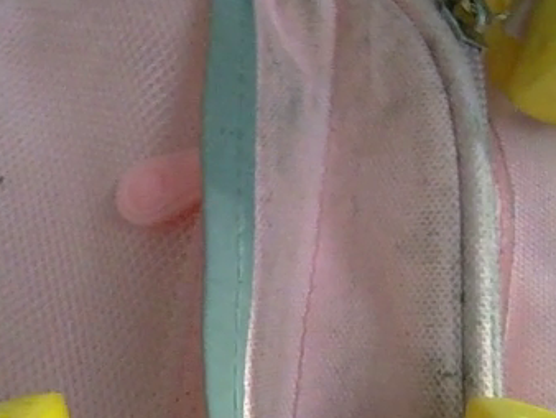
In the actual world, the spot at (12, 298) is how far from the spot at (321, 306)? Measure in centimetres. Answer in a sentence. In the real scene, the spot at (12, 298) and the spot at (321, 306) are separated by 6.9 cm, point to point.
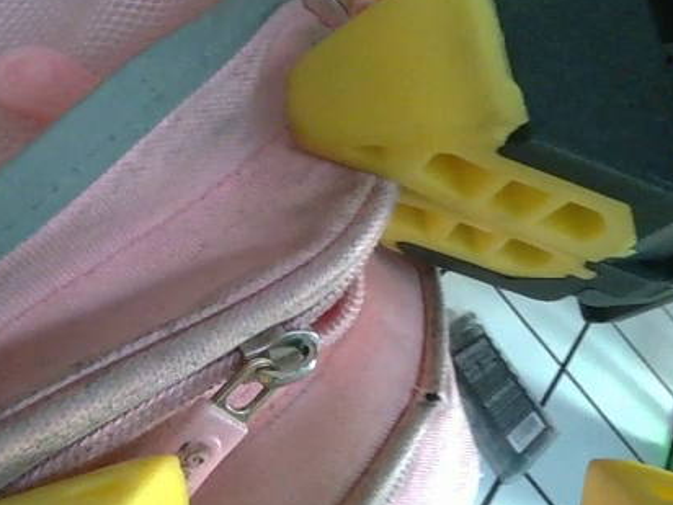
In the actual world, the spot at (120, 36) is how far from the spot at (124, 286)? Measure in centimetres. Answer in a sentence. In the real scene, the spot at (120, 36) and the spot at (124, 286) are separated by 4.7 cm, point to point.
